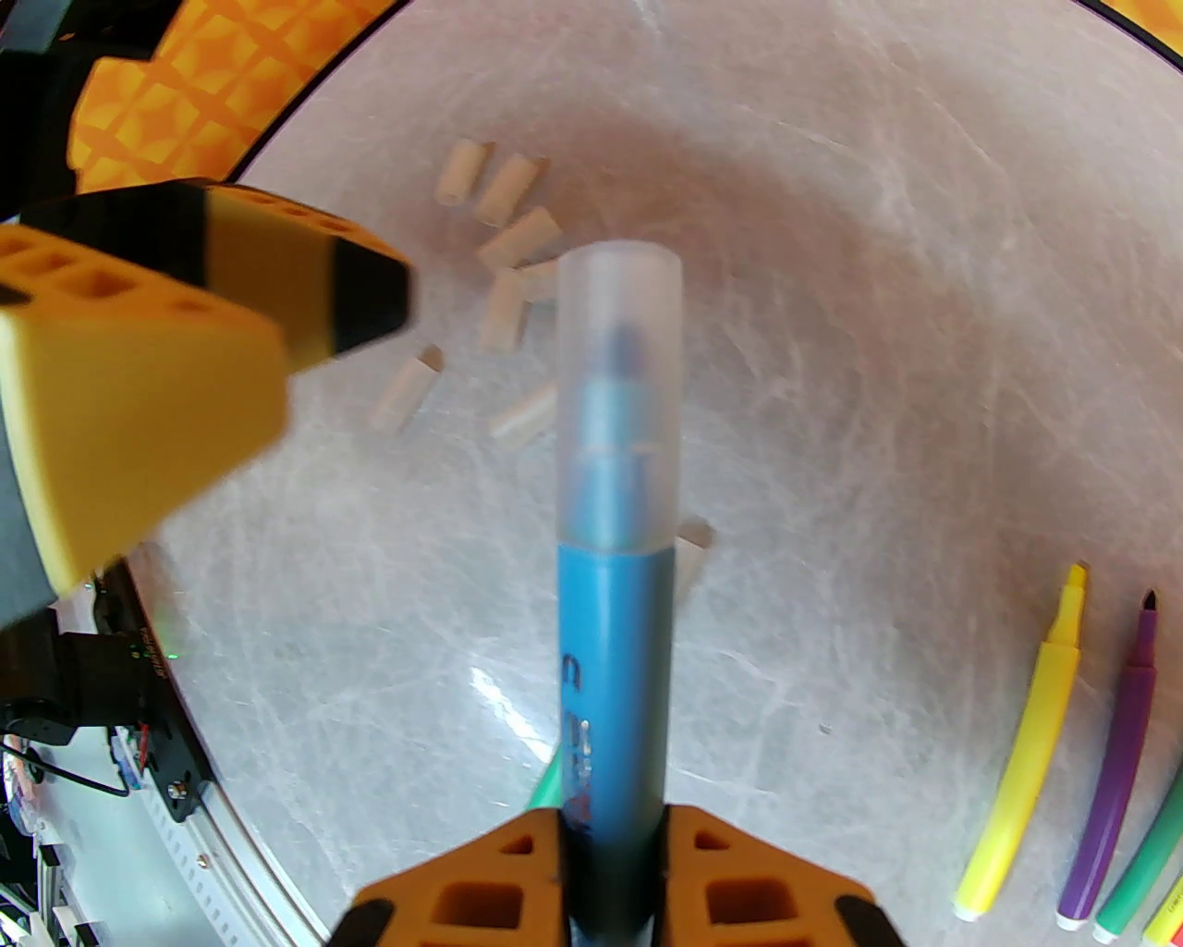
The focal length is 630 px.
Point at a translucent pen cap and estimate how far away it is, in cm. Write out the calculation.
Pixel: (617, 288)
Endpoints: (619, 240), (619, 553)
Size in the image = 553 - 240 = 313 px
Actual size ≈ 3.8 cm
Depth = focal length * actual size / size in the image = 630 * 3.8 / 313 = 7.6 cm
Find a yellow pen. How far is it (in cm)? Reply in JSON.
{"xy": [1057, 662], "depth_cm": 14.9}
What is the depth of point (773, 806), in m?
0.185
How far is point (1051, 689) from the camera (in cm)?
14.8
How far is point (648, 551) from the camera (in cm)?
7.4
